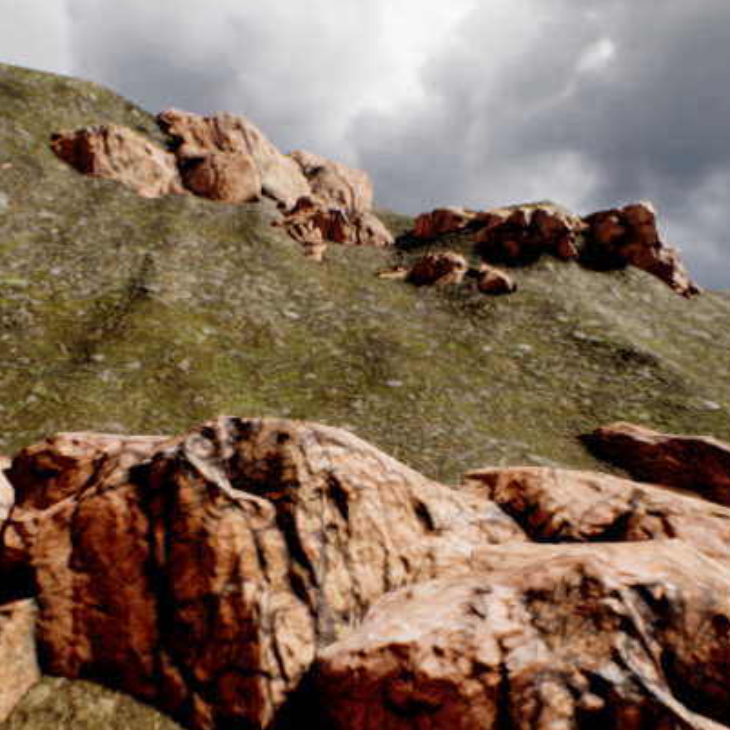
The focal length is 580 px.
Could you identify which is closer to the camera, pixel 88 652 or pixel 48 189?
pixel 88 652

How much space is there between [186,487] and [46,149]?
223ft

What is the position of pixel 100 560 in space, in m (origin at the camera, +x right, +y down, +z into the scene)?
(-9.95, 7.38, 20.76)

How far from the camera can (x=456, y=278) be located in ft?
205

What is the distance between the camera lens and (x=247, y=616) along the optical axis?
748 inches

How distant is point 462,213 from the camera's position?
76040 millimetres

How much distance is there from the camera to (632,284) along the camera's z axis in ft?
214

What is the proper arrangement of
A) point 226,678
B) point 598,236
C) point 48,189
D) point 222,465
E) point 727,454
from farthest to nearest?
point 598,236 > point 48,189 > point 727,454 > point 222,465 > point 226,678

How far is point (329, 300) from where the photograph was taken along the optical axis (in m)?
57.8

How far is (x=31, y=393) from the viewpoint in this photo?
117 feet

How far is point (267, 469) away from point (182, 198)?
186 ft

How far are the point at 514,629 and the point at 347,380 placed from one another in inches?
1051

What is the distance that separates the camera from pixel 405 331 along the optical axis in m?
52.3

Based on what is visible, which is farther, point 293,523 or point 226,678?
point 293,523

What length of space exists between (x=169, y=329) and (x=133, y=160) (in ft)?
130

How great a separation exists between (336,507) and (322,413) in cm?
1538

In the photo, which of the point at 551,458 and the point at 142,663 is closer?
the point at 142,663

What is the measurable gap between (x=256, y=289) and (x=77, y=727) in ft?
141

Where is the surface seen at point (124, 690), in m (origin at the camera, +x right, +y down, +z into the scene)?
(-8.29, 11.23, 18.41)

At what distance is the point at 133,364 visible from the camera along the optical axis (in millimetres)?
40191

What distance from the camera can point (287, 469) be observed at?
2309 cm

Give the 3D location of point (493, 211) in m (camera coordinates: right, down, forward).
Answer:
(15.66, -18.29, 75.46)

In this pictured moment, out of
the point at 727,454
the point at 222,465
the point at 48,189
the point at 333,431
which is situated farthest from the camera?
the point at 48,189
